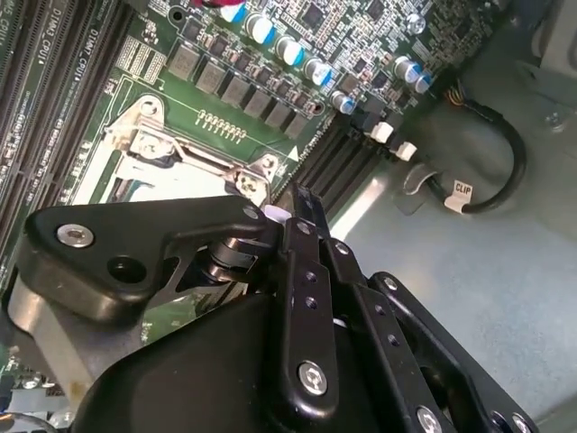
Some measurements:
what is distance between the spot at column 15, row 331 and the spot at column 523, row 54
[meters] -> about 0.177 meters
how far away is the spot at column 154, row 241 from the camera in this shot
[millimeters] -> about 78 millimeters
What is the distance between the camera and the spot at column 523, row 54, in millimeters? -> about 133 millimeters
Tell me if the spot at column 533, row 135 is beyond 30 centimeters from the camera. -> no
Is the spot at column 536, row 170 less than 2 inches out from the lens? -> no
